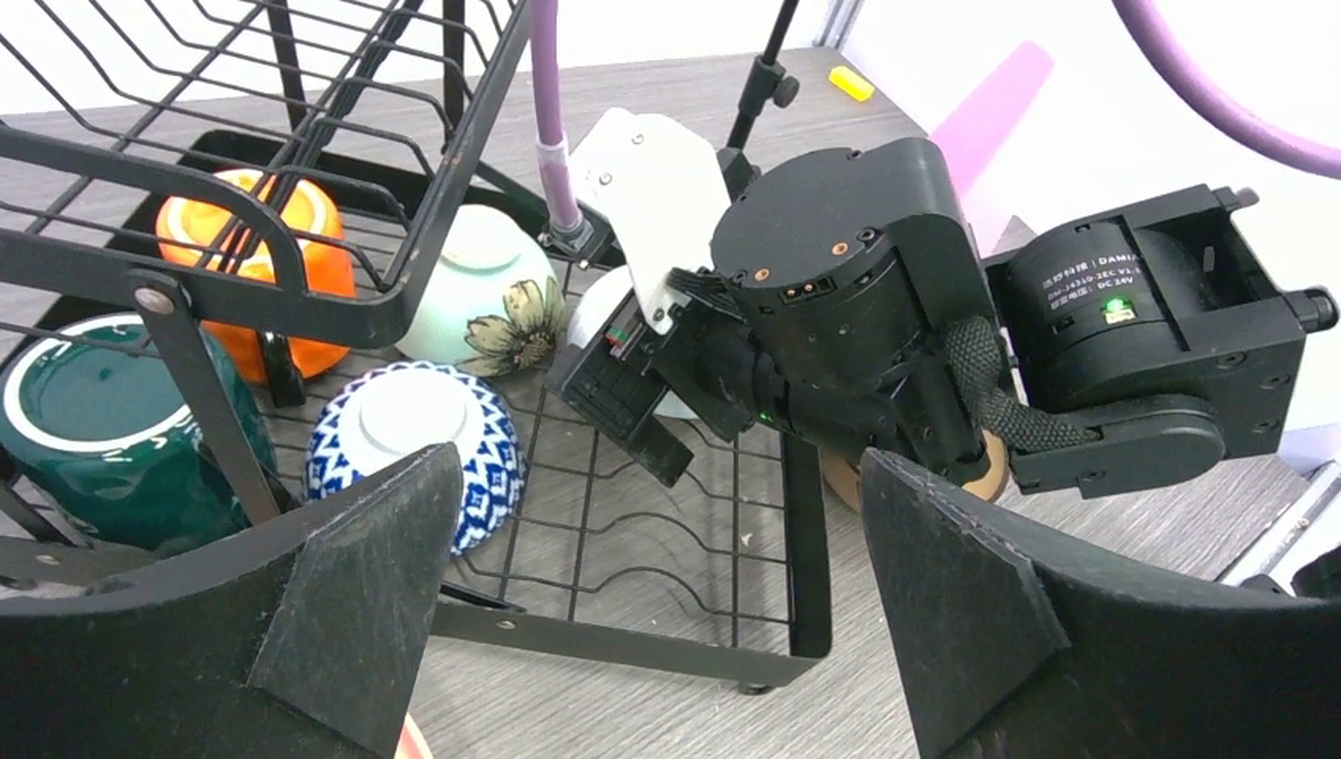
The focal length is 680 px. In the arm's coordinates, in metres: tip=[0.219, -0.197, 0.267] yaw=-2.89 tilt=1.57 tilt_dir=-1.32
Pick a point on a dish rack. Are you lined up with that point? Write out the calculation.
Dish rack: pixel (627, 607)
Spot straight below the gripper: (537, 736)
Error right in the image ≈ 0.042 m
Error up in the image ≈ 0.068 m
Image right, in the arm's axes = (cos(yaw), sin(yaw)) = (cos(-2.89), sin(-2.89)) = (-0.969, -0.249)
Image up, in the arm's axes = (-sin(yaw), cos(yaw)) = (0.249, -0.969)
Move = error right × image right + error up × image up = 0.042 × (-0.969, -0.249) + 0.068 × (0.249, -0.969) = (-0.024, -0.076) m
Target = tip + move = (0.219, -0.197) + (-0.024, -0.076) = (0.195, -0.273) m
Length of the move = √((-0.024)² + (-0.076)²) = 0.080 m
Lined up (within 0.02 m)? 0.080 ≥ 0.02, so no
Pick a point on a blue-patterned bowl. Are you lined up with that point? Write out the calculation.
Blue-patterned bowl: pixel (416, 404)
Spot straight below the gripper: (537, 736)
Error right in the image ≈ -0.084 m
Error up in the image ≈ 0.129 m
Image right, in the arm's axes = (cos(yaw), sin(yaw)) = (cos(-2.89), sin(-2.89)) = (-0.969, -0.249)
Image up, in the arm's axes = (-sin(yaw), cos(yaw)) = (0.249, -0.969)
Move = error right × image right + error up × image up = -0.084 × (-0.969, -0.249) + 0.129 × (0.249, -0.969) = (0.114, -0.104) m
Target = tip + move = (0.219, -0.197) + (0.114, -0.104) = (0.333, -0.301) m
Length of the move = √(0.114² + (-0.104)²) = 0.154 m
Lined up (within 0.02 m)? 0.154 ≥ 0.02, so no
